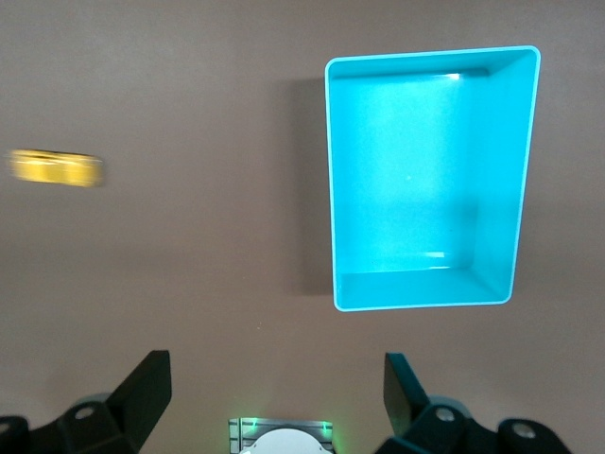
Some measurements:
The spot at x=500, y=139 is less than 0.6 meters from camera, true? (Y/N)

Y

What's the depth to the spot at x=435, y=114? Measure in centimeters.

52.5

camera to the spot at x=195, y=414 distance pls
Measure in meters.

0.687

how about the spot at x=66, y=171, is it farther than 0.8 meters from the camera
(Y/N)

N

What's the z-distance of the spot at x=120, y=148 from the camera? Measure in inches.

21.4

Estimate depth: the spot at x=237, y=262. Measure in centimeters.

59.5

